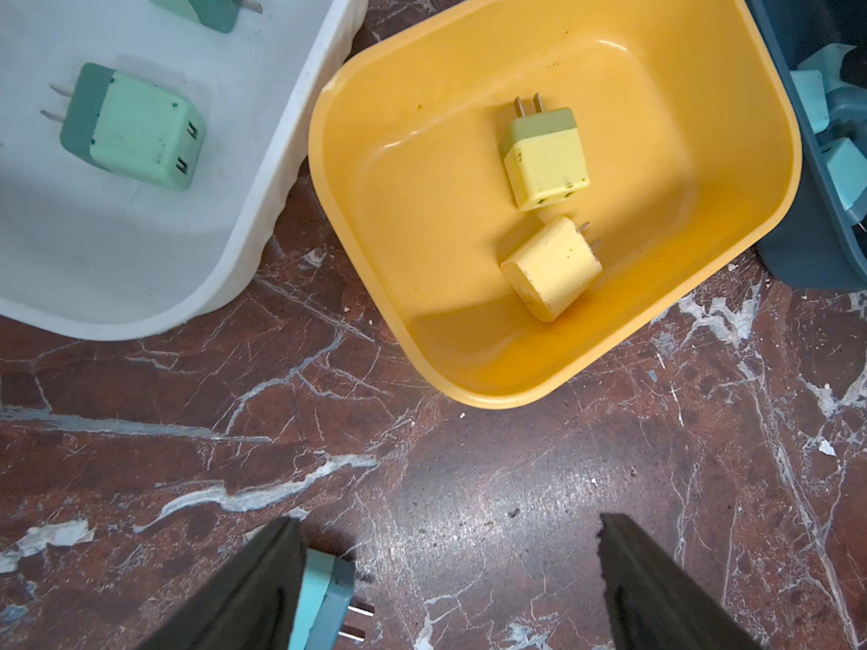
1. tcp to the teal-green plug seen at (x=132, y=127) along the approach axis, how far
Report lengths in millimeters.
136 millimeters
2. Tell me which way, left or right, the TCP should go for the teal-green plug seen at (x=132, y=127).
left
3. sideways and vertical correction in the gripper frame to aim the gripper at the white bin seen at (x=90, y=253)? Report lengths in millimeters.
left 184 millimeters, up 26 millimeters
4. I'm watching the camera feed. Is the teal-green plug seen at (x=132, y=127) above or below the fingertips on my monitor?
above
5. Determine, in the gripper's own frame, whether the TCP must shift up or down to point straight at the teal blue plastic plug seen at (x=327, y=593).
down
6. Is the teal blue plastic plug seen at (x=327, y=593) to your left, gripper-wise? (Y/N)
Y
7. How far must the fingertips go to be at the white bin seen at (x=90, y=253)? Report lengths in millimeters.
226 millimeters
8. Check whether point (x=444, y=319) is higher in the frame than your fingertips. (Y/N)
Y
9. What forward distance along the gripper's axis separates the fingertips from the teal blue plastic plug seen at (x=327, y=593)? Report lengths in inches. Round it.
2 inches
